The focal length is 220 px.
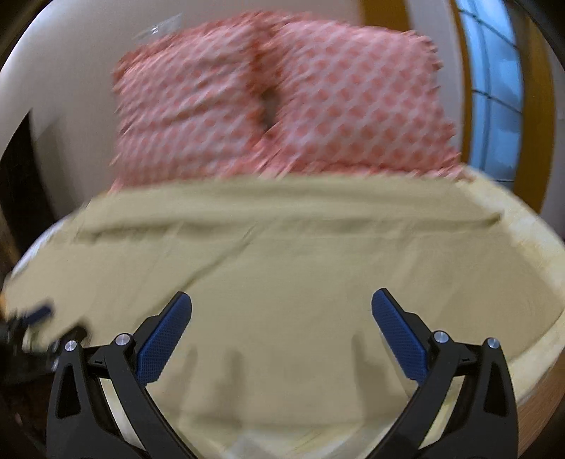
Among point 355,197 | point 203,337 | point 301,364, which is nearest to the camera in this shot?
point 301,364

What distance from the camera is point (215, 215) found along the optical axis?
26.3 cm

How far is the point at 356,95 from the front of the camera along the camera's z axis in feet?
1.098

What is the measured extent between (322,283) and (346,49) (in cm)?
44.3

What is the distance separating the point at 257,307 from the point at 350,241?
0.381ft

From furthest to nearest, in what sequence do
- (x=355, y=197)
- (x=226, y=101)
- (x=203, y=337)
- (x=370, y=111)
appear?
(x=226, y=101) > (x=370, y=111) > (x=355, y=197) > (x=203, y=337)

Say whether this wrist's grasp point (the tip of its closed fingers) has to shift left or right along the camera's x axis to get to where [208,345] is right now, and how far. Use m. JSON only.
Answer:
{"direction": "left", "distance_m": 0.053}

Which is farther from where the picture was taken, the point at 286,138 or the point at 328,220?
the point at 286,138

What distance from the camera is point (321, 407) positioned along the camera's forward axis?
0.091 metres

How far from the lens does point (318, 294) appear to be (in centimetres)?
16.5

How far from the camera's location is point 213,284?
18.3 cm

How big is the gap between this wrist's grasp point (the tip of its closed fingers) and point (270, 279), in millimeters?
56

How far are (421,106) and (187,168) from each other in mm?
521

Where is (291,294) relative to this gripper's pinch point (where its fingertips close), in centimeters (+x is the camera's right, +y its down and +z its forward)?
(0.6, 1.5, 3.9)

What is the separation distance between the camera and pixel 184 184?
373 millimetres

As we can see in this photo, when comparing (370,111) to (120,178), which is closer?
(370,111)

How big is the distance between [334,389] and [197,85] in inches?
22.01

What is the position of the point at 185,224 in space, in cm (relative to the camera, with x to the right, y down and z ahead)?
(-12.2, -0.8, 25.9)

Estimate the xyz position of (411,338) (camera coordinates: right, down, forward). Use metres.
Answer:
(0.050, 0.041, 0.065)

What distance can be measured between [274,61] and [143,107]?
0.347 m

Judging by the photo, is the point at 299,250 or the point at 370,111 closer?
the point at 299,250

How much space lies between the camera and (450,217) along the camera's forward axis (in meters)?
0.232

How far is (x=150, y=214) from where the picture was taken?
0.279 metres

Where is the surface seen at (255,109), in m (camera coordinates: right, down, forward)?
(-0.060, -0.278, 0.445)

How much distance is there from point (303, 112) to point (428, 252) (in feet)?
1.120

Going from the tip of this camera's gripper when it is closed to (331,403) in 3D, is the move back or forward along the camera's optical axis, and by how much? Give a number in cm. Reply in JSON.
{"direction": "back", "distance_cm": 3.7}

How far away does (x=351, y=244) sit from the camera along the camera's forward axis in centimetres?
21.2
